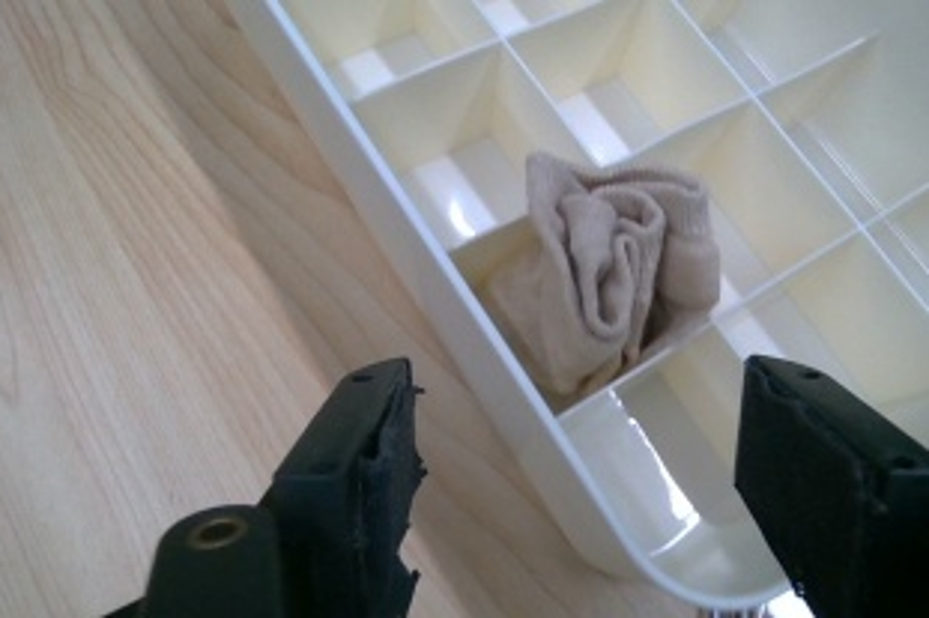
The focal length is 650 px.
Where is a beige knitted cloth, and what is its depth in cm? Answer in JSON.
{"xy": [613, 288], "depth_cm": 16.2}
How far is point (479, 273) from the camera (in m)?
0.199
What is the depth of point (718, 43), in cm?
27.2
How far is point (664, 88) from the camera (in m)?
0.244
